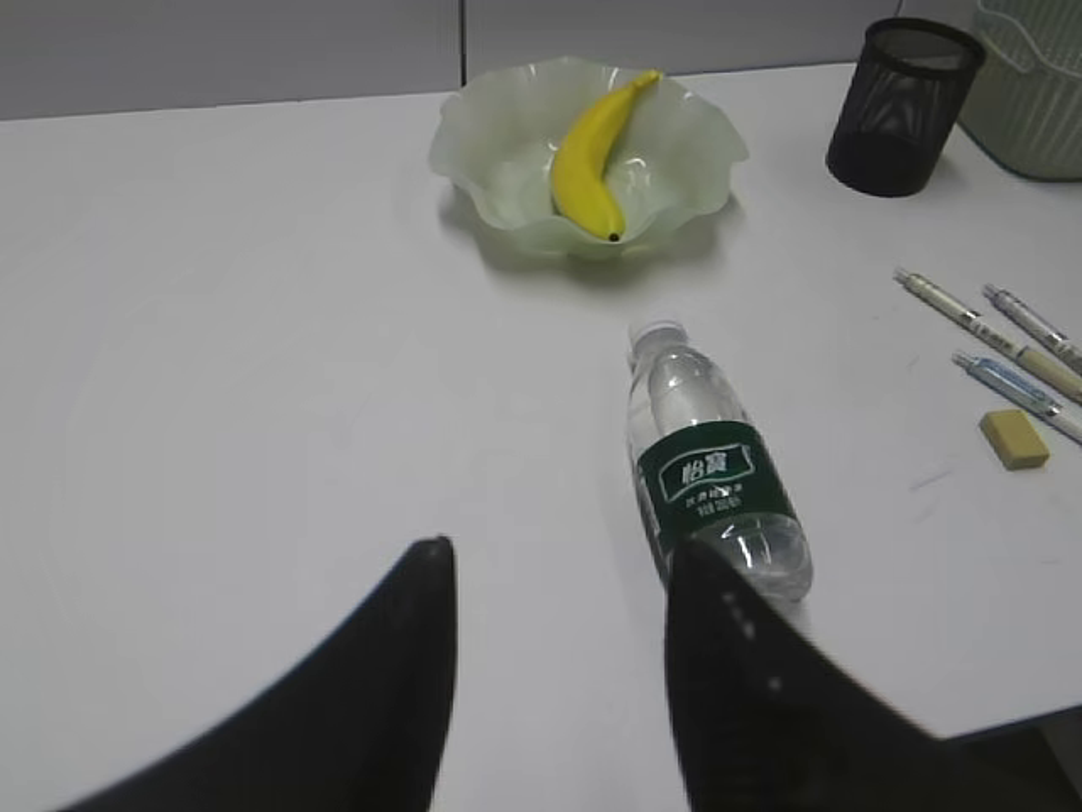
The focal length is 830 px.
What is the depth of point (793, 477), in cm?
44.2
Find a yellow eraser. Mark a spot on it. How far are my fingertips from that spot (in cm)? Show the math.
Where the fingertips would meet: pixel (556, 595), depth ≈ 12.0 cm
Yellow eraser: pixel (1008, 430), depth ≈ 45.8 cm
Forward = object depth − fingertip depth = 45.8 − 12.0 = 33.8 cm
Right of the fingertips ≈ 25.3 cm
Down from the fingertips ≈ -0.2 cm
Distance = √(forward² + right² + down²) = √(33.8² + 25.3² + (-0.2)²) = 42.2 cm
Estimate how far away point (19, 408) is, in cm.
44.8
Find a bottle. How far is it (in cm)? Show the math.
Pixel: (707, 486)
Edges: (637, 490), (765, 447)
Size in pixels = √((765 − 637)² + (490 − 447)²) = 135 px
Actual size ≈ 6.4 cm
Distance from the camera = focal length × actual size / size in pixels = 830 × 6.4 / 135 = 39.3 cm
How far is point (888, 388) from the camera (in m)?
0.490
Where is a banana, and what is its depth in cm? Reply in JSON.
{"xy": [587, 203], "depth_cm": 52.2}
